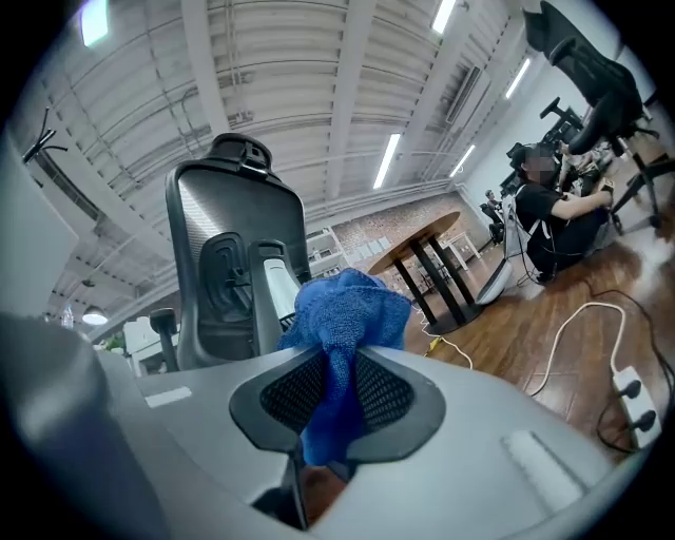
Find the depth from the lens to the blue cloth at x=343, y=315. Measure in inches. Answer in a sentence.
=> The blue cloth at x=343, y=315 has a depth from the camera of 4.1 in.
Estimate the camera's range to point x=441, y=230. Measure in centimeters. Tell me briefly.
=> Point x=441, y=230 lies at roughly 129.5 cm from the camera.
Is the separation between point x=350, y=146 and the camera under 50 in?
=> no
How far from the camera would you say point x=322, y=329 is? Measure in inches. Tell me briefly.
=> Looking through the camera, point x=322, y=329 is about 4.0 in away.
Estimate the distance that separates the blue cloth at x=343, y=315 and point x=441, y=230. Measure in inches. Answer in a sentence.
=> distance from the blue cloth at x=343, y=315 to point x=441, y=230 is roughly 61.3 in
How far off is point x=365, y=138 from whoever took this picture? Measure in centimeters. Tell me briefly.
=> Measured from the camera, point x=365, y=138 is 255.7 cm away.
